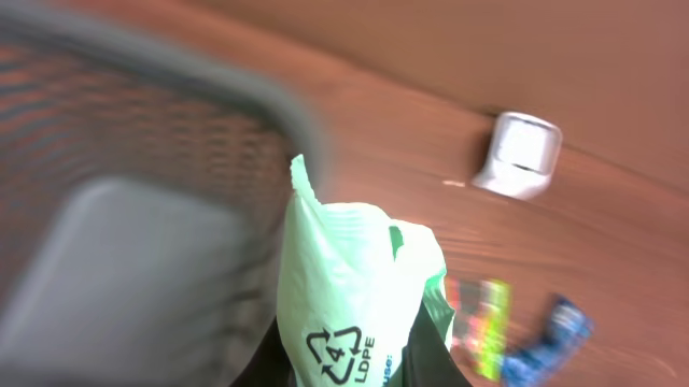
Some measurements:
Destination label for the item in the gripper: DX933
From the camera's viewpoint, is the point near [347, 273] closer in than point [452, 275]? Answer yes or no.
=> yes
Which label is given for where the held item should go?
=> Label DX933
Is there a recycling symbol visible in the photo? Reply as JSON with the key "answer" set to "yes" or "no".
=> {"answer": "yes"}
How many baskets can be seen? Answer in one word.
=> One
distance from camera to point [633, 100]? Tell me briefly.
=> 582 mm from the camera.
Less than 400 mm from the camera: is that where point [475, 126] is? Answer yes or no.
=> no
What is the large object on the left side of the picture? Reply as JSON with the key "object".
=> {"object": "grey basket"}
